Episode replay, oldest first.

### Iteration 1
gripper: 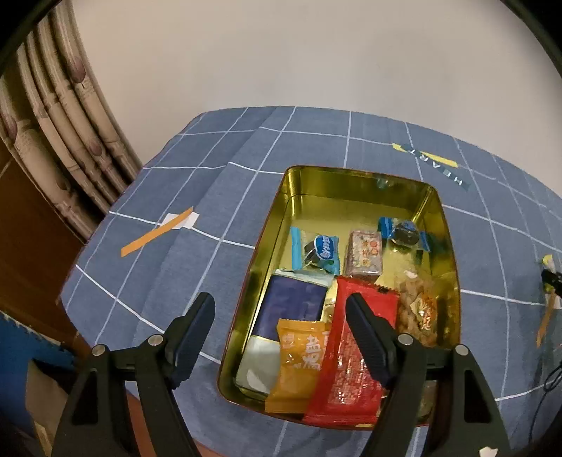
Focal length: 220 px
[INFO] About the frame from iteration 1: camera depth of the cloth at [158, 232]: 27.6 centimeters.

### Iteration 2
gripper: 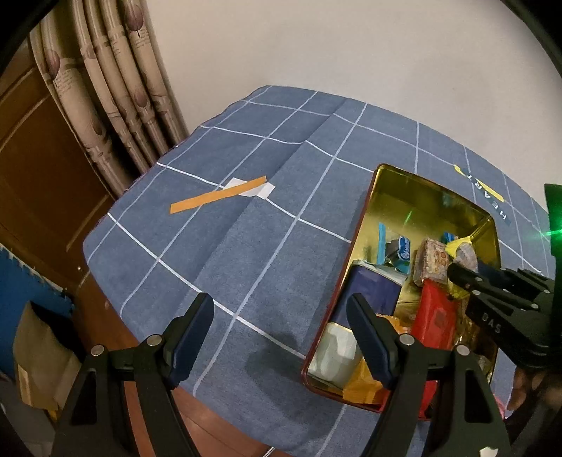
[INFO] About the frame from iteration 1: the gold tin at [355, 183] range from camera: 23.3 centimeters.

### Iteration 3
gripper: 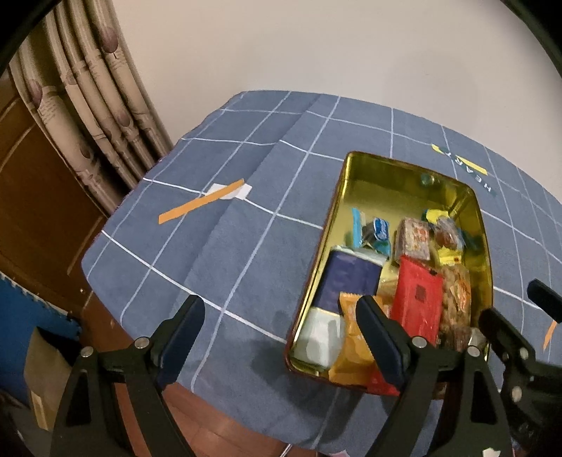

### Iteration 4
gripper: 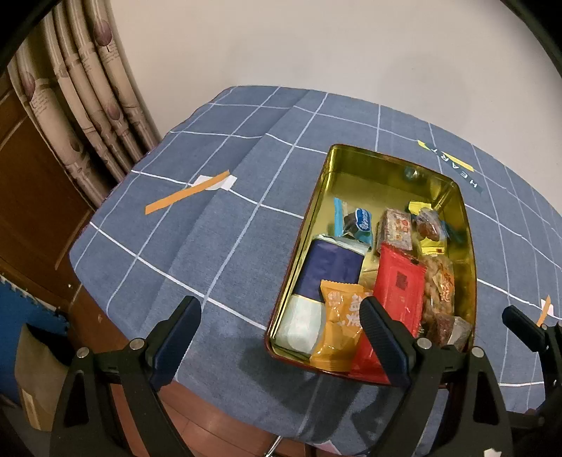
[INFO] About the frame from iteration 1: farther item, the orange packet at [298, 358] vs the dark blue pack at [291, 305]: The dark blue pack.
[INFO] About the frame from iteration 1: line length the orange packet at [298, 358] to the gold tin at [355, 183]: 19.1 centimeters.
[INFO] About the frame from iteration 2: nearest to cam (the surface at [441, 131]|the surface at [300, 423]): The surface at [300, 423].
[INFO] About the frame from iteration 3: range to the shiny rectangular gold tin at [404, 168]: 22.0 centimeters.
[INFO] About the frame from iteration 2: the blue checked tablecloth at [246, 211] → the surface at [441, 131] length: 46.6 centimeters.
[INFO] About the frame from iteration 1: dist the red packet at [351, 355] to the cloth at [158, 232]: 28.4 centimeters.
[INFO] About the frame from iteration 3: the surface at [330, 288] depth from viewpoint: 18.3 centimeters.
